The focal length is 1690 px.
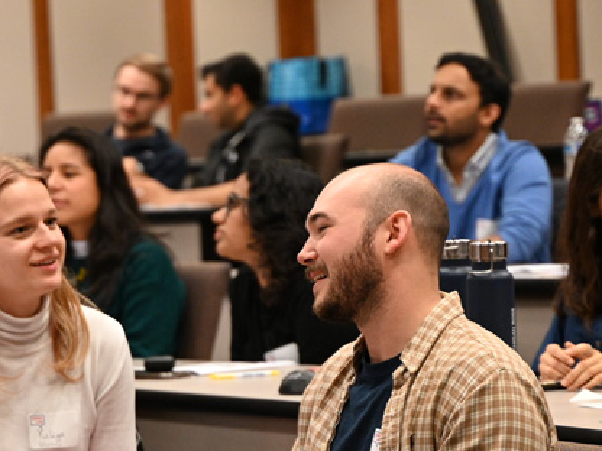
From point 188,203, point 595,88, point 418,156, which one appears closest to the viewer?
point 418,156

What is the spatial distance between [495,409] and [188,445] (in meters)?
1.62

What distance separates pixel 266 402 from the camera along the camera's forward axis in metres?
3.67

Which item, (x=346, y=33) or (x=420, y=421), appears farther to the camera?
(x=346, y=33)

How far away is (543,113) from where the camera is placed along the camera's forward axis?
25.0ft

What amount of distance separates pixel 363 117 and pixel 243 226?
3811 mm

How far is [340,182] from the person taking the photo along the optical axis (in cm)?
266

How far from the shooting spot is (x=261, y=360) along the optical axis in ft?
15.4

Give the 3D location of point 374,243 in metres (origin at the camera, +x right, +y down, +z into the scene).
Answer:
(0.11, 0.03, 2.60)

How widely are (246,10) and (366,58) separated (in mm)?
709

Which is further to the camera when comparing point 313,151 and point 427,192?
point 313,151

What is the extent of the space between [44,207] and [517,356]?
2.95ft

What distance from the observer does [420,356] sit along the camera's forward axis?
8.23 feet

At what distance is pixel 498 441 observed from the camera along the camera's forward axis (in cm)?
239

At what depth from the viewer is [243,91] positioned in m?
7.84

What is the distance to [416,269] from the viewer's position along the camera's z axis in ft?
8.58

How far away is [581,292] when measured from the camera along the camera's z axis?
148 inches

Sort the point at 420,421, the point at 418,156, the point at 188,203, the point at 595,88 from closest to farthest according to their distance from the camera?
1. the point at 420,421
2. the point at 418,156
3. the point at 188,203
4. the point at 595,88

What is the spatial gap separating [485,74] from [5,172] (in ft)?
10.4

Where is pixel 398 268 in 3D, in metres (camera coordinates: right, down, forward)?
(0.15, 0.07, 2.60)

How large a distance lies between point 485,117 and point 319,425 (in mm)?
3311

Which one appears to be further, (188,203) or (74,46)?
(74,46)

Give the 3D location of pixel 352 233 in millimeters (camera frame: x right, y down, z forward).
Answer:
(78, 12, 2605)
